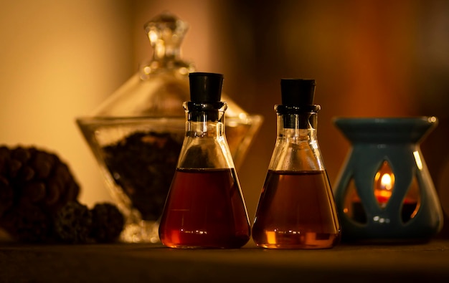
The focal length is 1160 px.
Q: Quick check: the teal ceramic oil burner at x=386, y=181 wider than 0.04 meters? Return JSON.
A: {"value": true}
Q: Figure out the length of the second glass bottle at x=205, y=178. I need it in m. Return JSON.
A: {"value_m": 0.100}
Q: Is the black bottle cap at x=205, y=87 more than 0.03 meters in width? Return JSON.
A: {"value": false}
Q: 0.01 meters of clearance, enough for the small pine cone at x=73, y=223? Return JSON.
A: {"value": false}
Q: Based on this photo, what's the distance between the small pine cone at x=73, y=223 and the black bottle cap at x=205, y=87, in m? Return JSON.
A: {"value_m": 0.135}
